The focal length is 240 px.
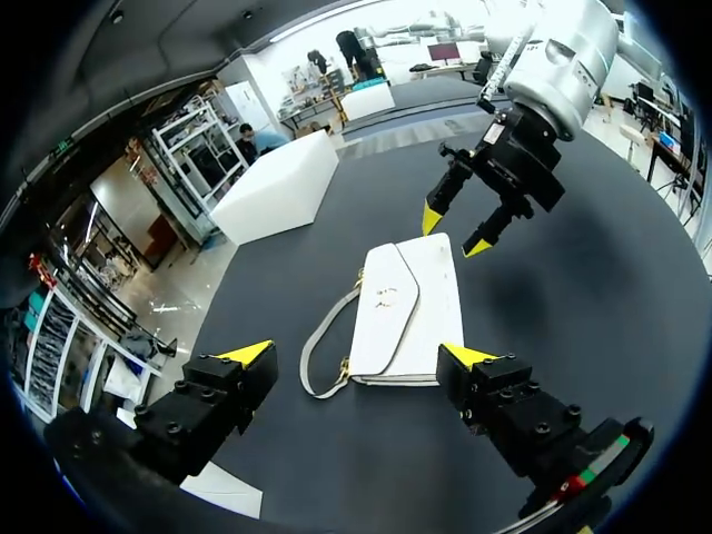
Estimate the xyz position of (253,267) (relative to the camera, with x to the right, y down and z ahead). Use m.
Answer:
(-0.271, 0.007, 0.581)

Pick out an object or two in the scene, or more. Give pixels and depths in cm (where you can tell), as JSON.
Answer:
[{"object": "pale grey strap", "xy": [309, 345], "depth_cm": 35.9}, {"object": "small gold clasp", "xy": [345, 366]}]

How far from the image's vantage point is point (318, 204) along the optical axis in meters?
0.641

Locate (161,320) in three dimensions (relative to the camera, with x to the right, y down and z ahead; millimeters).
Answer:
(-2652, 767, 2344)

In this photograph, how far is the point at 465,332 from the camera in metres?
0.281

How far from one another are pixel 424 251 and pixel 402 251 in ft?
0.114

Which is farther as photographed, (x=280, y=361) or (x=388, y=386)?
(x=280, y=361)

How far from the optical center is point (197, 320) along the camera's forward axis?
200.7 cm

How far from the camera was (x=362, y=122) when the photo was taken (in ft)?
3.903

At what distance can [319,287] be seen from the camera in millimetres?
440

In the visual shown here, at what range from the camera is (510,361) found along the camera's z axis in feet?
0.239

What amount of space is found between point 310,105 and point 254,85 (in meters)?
1.468

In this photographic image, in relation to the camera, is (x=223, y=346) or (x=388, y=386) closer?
(x=388, y=386)

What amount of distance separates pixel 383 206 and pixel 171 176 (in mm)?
3510

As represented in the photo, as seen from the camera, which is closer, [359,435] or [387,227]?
[359,435]

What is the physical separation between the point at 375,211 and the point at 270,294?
297 millimetres

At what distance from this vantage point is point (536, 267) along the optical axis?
28.9cm

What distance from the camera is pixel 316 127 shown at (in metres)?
4.571
